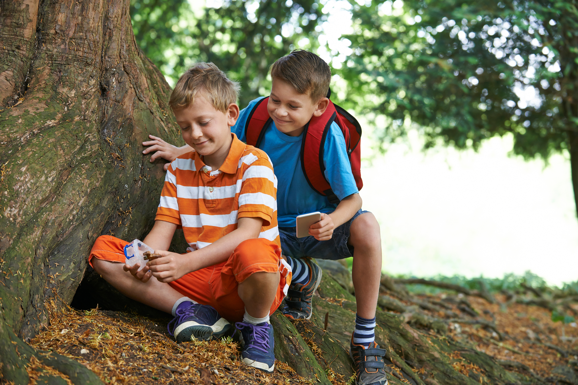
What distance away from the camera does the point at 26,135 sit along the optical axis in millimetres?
2154

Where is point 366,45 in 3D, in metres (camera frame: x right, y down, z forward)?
(1.32, -2.53, 7.28)

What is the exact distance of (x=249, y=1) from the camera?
27.8 feet

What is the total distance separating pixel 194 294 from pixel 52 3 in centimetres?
192

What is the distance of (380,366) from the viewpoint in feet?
8.42

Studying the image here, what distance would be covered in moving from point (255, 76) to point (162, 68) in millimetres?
3002

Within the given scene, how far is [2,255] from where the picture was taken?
183 centimetres

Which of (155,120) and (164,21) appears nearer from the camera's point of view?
(155,120)

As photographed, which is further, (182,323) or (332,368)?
(332,368)

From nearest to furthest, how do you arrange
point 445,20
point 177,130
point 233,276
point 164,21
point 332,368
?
point 233,276 → point 332,368 → point 177,130 → point 445,20 → point 164,21

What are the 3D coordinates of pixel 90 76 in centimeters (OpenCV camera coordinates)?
(-119, -70, 255)

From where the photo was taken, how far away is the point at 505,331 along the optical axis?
566 centimetres

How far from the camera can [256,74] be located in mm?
9117

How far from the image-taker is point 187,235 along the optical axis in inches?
93.5

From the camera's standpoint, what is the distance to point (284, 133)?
2664mm

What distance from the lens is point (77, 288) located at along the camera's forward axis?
2514mm

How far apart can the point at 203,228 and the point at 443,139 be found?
263 inches

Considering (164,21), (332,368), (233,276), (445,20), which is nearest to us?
(233,276)

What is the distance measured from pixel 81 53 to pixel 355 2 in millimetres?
5923

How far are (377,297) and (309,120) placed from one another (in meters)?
1.16

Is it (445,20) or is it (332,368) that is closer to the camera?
(332,368)

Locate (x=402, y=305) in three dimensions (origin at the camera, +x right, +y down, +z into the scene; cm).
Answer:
(127, 127, 477)

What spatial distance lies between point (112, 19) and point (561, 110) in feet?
23.8
